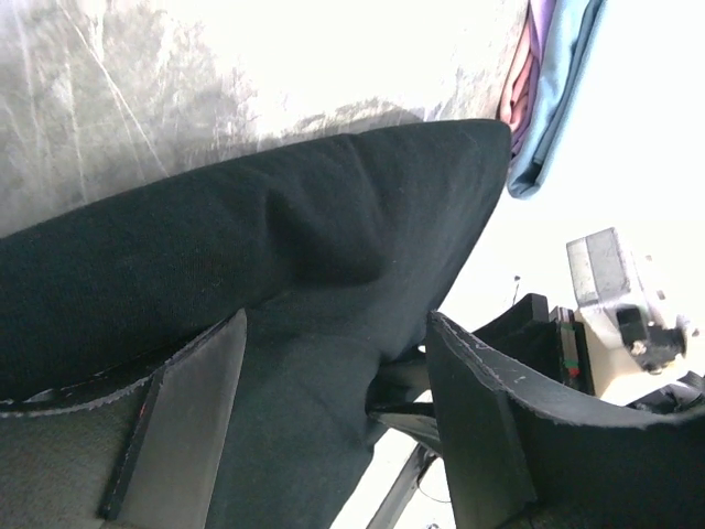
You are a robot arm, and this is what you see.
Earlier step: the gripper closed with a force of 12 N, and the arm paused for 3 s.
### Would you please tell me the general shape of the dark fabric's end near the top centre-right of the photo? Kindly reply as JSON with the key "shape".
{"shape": "rounded corner"}

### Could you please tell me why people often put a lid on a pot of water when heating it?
A lid keeps heat and steam in, so the water comes to the boil faster.

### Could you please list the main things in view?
Dark fabric, scratched metallic-looking surface, stacked coloured fabrics, black gripper fingers, pale mechanical device

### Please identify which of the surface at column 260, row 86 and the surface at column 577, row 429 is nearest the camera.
the surface at column 577, row 429

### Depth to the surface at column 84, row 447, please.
6.2 cm

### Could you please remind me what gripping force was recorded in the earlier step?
12 N

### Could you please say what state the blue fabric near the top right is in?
The blue fabric appears to be folded.

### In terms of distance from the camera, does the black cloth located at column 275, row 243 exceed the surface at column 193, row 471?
yes

